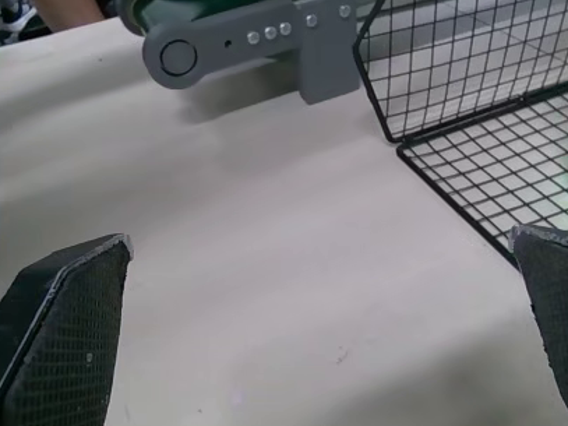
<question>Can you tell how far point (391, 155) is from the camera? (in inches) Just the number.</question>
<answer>12.7</answer>
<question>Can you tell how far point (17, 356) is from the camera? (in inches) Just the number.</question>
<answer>2.4</answer>
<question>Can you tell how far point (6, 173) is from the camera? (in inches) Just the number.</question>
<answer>13.9</answer>
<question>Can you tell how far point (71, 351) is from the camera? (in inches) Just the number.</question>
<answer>2.8</answer>
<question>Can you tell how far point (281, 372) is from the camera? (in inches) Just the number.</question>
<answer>8.5</answer>
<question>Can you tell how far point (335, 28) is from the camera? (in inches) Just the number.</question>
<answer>13.8</answer>
